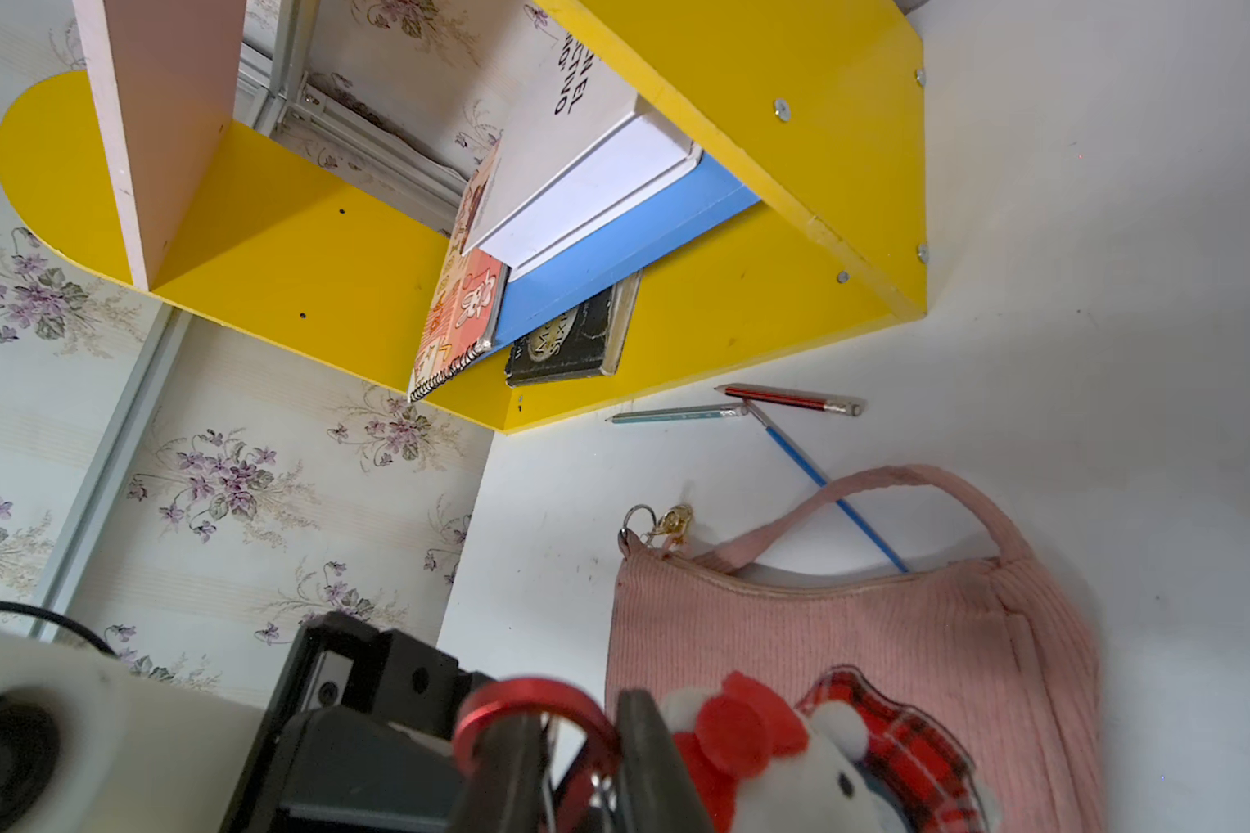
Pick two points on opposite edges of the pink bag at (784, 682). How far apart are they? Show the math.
Actual size ≈ 24.5 cm
Endpoints: (606, 682), (1098, 682)
Apparent size = 1098 - 606 = 492 px
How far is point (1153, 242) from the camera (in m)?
0.238
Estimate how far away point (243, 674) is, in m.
0.635
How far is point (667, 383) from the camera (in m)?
0.466
